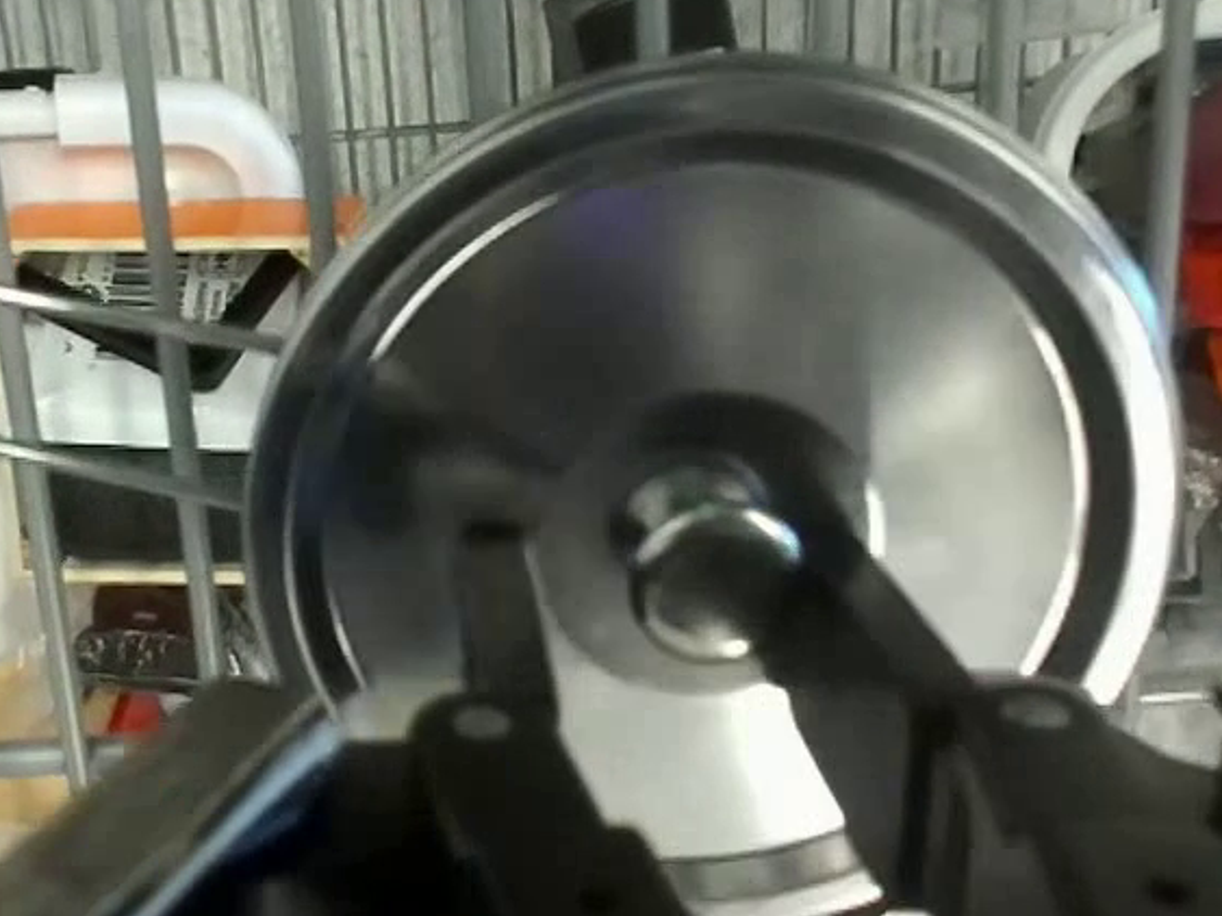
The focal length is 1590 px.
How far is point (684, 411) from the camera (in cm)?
18.0
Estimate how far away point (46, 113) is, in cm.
60.9
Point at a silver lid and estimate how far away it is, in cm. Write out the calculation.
Pixel: (743, 274)
Opposite edges: (343, 255), (1130, 667)
Size in the image = sqrt((1130 - 343)^2 + (667 - 255)^2) = 888 px
Actual size: about 10.4 cm
Depth = focal length * actual size / size in the image = 1590 * 10.4 / 888 = 18.6 cm
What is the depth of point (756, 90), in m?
0.17
